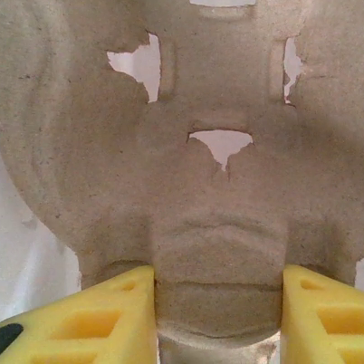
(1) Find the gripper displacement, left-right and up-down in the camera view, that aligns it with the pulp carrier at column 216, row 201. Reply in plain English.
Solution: The in-plane displacement between the gripper axis and the pulp carrier at column 216, row 201 amounts to 0.1 centimeters to the left and 2.3 centimeters up.
